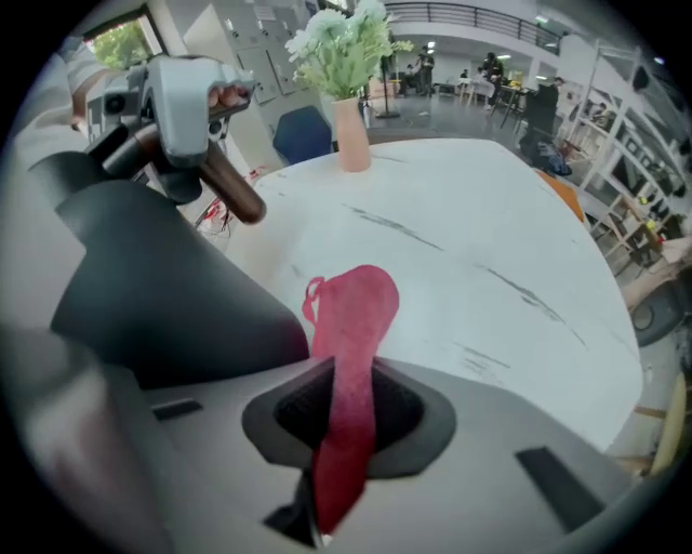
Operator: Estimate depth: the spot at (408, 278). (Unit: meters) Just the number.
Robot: 0.175
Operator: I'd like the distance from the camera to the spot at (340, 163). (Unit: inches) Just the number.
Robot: 12.6
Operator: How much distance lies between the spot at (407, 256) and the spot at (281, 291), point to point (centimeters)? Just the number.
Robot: 16.0
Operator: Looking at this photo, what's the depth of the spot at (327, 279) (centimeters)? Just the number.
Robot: 19.2
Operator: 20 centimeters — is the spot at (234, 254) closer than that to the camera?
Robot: No
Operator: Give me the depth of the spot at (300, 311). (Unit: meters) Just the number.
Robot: 0.180
